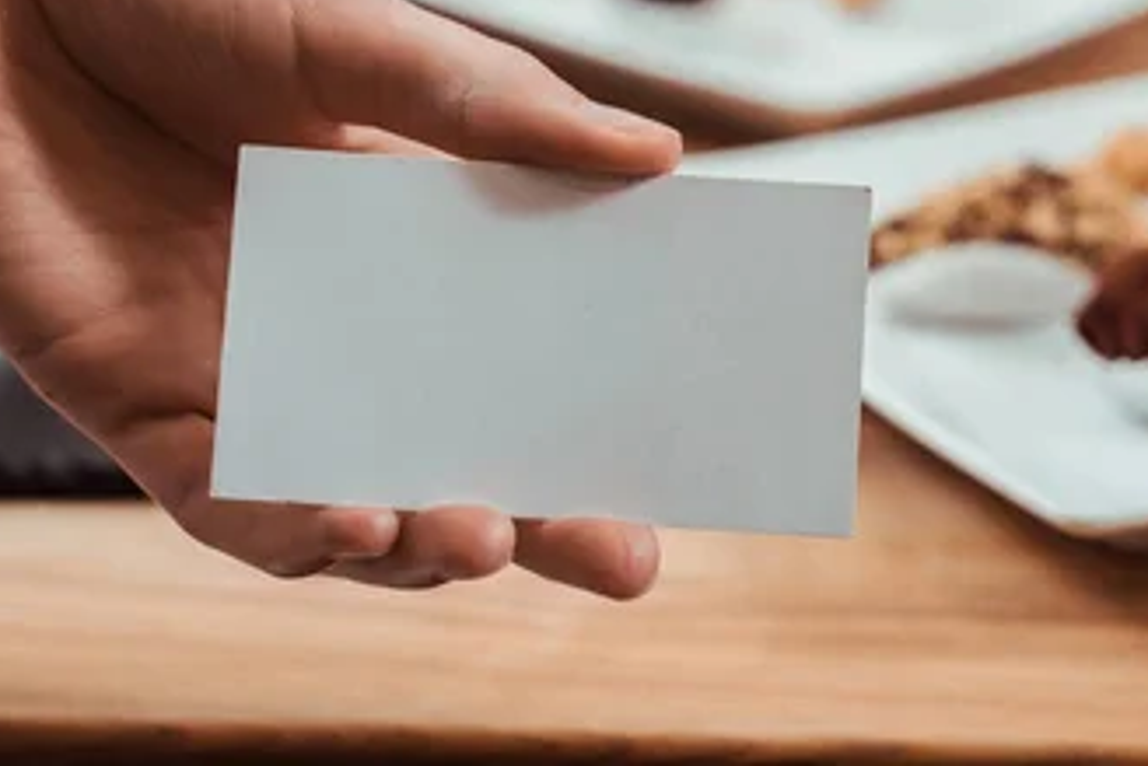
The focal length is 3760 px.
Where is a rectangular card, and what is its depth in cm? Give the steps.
Location: (544, 344)
Edge pixels: (229, 323), (859, 365)
Size in the image = √((859 − 229)² + (365 − 323)²) = 631 px
Real size ≈ 9.7 cm
Depth = focal length × real size ÷ size in the image = 3760 × 9.7 ÷ 631 = 57.8 cm
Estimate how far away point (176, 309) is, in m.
0.659
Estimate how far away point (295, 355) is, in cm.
57.7
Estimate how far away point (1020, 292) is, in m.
0.719
